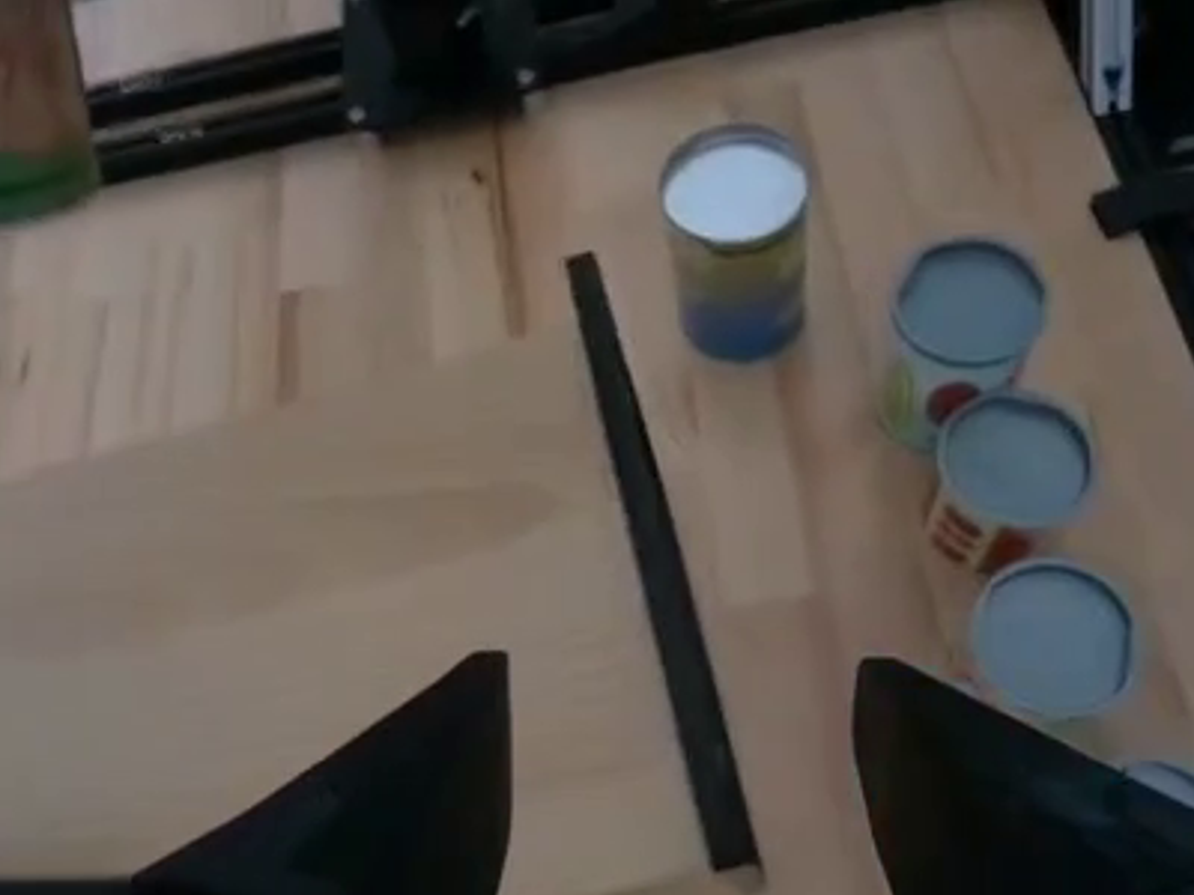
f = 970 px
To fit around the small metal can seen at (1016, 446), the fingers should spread 6.0 cm.
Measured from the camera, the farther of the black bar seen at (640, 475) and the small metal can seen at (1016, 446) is the small metal can.
